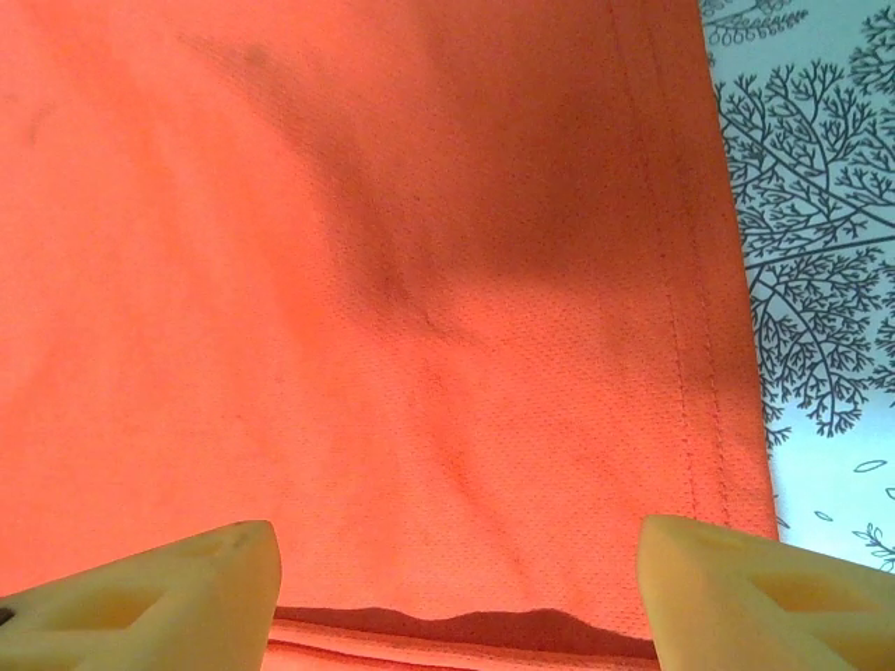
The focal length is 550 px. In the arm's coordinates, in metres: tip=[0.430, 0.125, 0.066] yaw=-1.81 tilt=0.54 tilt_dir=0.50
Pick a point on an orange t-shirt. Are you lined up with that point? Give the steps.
Orange t-shirt: at (374, 276)
Spot straight below the gripper: (530, 462)
Offset right in the picture ≈ -0.043 m
Offset up in the picture ≈ 0.050 m
Picture right, in the arm's axes = (cos(yaw), sin(yaw)) = (cos(-1.81), sin(-1.81)) = (-0.237, -0.972)
Picture up, in the arm's axes = (-sin(yaw), cos(yaw)) = (0.972, -0.237)
Move = offset right × picture right + offset up × picture up = -0.043 × (-0.237, -0.972) + 0.050 × (0.972, -0.237) = (0.059, 0.030) m
Target = tip + move = (0.430, 0.125) + (0.059, 0.030) = (0.489, 0.155) m
Length of the move = √(0.059² + 0.030²) = 0.066 m
Lined up (within 0.02 m)? 0.066 ≥ 0.02, so no
